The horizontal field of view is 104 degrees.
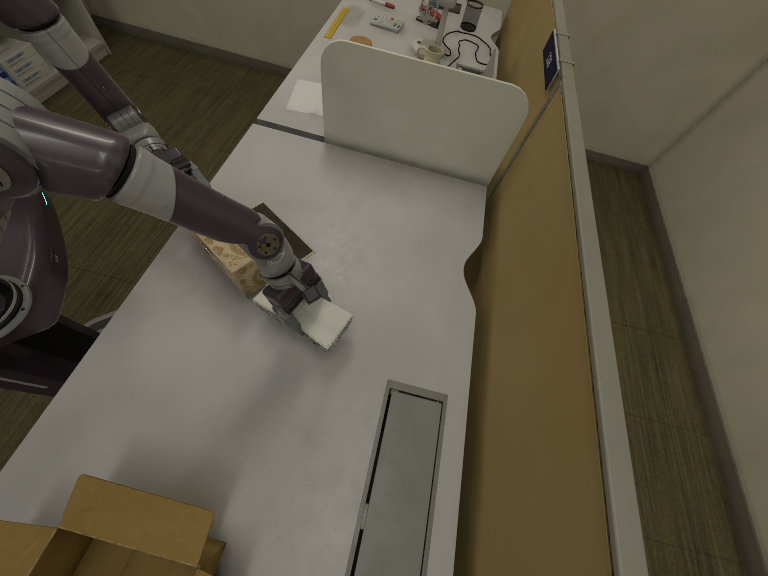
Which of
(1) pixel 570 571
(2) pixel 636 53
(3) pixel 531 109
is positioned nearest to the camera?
(1) pixel 570 571

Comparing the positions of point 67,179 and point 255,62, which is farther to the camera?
point 255,62

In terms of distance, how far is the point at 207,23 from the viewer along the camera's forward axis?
7.186 ft

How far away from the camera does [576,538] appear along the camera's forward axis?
1.120 ft

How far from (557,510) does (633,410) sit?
155.5 cm

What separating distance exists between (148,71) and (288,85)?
1929 mm

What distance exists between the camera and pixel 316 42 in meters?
1.279

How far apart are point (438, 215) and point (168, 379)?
0.795 m

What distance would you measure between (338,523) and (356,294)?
465 millimetres

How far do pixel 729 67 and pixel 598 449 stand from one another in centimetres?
272.2

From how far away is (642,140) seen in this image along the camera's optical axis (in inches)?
86.98

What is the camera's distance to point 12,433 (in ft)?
3.736

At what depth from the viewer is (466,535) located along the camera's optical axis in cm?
59.1

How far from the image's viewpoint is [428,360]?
708 mm

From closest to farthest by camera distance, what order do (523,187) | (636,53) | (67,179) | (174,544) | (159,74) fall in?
(67,179) < (174,544) < (523,187) < (636,53) < (159,74)

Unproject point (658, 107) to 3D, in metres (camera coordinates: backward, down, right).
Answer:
(-2.013, -1.210, 1.840)

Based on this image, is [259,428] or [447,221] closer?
[259,428]

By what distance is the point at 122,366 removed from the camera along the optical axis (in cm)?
61.8

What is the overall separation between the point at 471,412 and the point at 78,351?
1.170 meters

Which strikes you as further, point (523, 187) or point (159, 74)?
point (159, 74)

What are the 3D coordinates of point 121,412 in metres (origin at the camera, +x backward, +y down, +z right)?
(-0.581, 0.241, -0.508)

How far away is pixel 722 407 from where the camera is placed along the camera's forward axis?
1479 mm

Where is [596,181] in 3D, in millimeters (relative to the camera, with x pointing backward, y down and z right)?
(-2293, -813, 1622)
